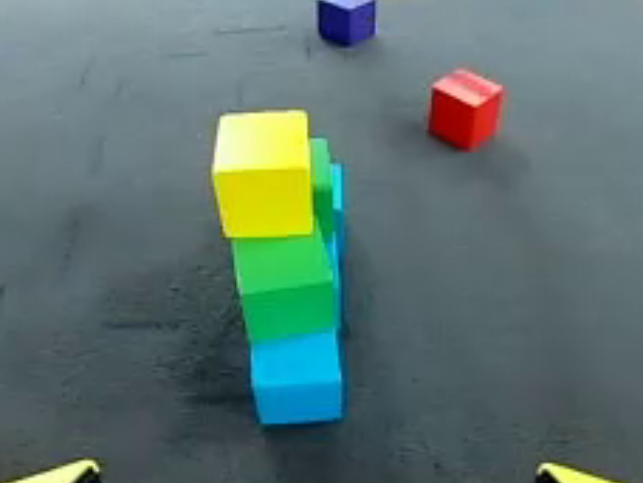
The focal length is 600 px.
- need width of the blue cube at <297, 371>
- 0.030m.
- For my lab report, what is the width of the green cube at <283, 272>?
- 0.030m.
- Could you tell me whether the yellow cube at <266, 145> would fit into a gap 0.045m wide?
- Yes.
